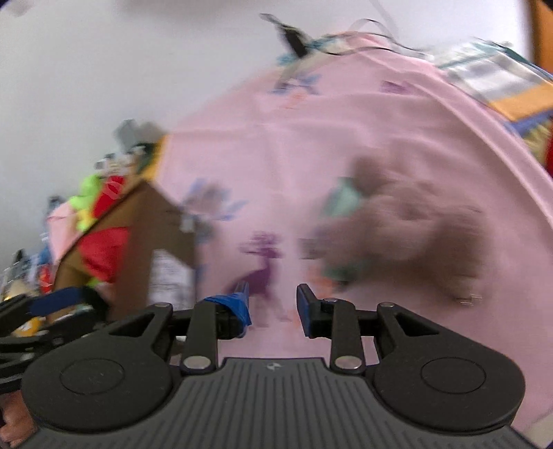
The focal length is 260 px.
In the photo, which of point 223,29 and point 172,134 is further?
point 172,134

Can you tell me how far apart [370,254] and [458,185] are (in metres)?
0.132

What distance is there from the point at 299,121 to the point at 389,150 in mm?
169

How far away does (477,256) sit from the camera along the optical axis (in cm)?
12.6

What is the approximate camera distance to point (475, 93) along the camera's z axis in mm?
341

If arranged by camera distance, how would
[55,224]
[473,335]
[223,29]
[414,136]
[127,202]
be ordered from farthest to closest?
[55,224], [223,29], [127,202], [414,136], [473,335]

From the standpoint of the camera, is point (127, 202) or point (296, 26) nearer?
point (127, 202)

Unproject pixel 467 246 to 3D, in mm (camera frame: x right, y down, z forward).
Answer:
(121, 12, 130)

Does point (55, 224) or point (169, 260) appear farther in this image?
point (55, 224)

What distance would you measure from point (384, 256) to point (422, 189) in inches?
2.56

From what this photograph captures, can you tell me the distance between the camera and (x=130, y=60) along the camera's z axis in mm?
477

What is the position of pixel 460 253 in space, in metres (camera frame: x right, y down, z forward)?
(0.117, 0.017, 0.133)

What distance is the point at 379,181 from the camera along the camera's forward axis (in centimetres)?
20.8

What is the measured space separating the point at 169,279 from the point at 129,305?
69 millimetres

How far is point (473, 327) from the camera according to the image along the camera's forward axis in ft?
0.462

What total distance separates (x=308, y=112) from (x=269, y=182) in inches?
5.78

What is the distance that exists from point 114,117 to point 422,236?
0.777m

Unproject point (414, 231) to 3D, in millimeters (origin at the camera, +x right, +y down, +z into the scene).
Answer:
(90, 3, 149)

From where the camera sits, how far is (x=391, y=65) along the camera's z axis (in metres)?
0.353

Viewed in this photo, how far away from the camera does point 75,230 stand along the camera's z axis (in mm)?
668

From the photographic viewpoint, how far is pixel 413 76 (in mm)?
311

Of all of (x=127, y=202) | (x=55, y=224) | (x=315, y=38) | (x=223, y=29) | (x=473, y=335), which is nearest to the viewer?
(x=473, y=335)

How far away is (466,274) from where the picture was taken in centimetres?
13.0
